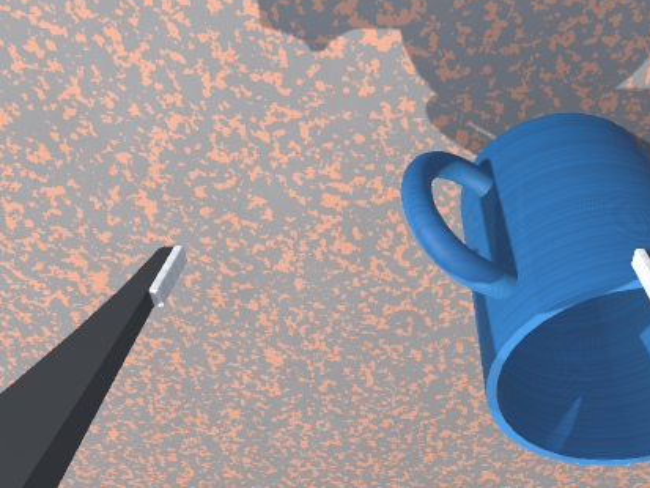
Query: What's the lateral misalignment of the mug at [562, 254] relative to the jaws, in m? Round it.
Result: Right: 0.04 meters
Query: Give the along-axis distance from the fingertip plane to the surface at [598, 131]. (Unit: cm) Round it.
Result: 9 centimeters
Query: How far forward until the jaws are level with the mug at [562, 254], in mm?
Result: 25 millimeters
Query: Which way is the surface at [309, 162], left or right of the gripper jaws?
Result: Left
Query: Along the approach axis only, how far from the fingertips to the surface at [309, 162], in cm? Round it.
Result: 11 centimeters
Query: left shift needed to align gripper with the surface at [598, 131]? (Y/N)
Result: N
